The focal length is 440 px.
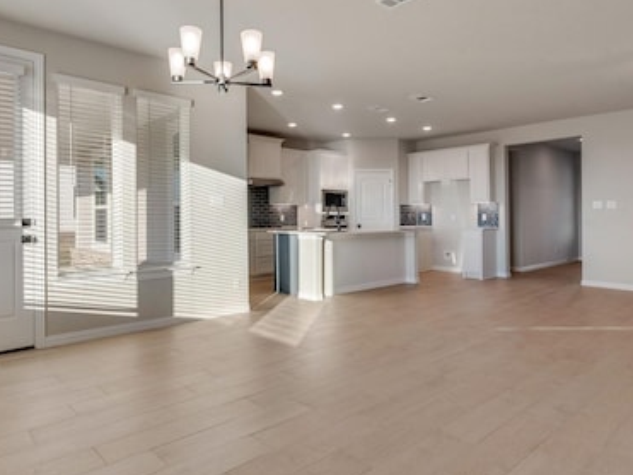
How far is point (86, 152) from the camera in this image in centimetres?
394

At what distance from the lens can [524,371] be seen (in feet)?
11.2

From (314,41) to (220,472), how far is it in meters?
3.62

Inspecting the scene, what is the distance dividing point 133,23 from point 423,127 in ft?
19.5

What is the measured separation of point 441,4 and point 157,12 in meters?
2.22

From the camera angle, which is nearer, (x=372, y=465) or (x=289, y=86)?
(x=372, y=465)

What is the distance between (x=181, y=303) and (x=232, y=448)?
8.89 ft

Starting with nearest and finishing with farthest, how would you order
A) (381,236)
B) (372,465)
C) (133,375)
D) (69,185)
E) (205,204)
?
(372,465)
(133,375)
(69,185)
(205,204)
(381,236)

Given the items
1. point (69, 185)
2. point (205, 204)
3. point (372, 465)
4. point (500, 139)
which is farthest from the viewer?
point (500, 139)

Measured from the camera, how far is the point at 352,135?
360 inches

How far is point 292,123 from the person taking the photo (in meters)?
7.82

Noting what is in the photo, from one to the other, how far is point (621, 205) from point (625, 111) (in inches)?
56.7

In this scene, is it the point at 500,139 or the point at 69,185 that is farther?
the point at 500,139

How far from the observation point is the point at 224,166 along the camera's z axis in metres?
4.99

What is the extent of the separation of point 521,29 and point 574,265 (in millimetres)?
7702

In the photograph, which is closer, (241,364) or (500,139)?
(241,364)

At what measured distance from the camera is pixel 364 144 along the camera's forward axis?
9.40 metres

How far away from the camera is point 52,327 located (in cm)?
383

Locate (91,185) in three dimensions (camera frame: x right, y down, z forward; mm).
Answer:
(-2130, -495, 3984)

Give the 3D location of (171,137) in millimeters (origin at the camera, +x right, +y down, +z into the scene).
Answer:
(-1549, -1062, 4531)

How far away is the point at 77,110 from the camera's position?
3.89 m

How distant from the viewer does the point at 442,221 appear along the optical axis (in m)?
9.59

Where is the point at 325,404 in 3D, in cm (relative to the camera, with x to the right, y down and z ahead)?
(4, 101, 277)
